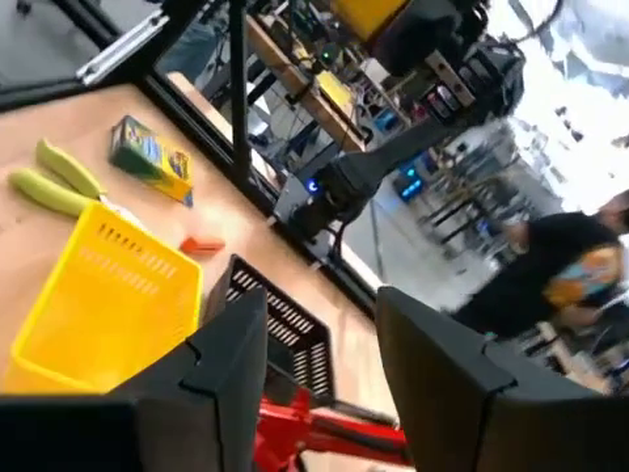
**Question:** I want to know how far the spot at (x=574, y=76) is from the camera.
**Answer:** The depth is 3.948 m.

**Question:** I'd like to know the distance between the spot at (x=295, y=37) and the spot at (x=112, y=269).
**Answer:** approx 1.926 m

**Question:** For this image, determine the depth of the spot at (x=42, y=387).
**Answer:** Roughly 0.226 m from the viewpoint.

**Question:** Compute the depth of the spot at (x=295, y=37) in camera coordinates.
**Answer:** 2.014 m.

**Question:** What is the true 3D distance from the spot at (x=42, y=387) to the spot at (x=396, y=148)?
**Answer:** Just about 0.549 m.

